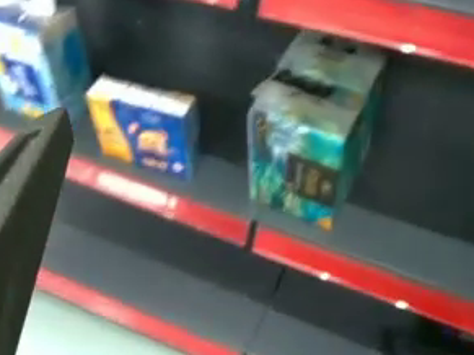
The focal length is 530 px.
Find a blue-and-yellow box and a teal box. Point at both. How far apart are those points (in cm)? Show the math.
Blue-and-yellow box: at (144, 116), depth ≈ 74.4 cm
Teal box: at (31, 44), depth ≈ 76.9 cm
Offset across the image ≈ 19.8 cm
Depth offset = 76.9 − 74.4 = 2.5 cm
Distance = √(offset across the image² + depth offset²) = √(19.8² + 2.5²) = 20.0 cm
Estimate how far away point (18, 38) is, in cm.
77.3
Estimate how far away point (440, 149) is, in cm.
84.7
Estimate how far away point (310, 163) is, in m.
0.68
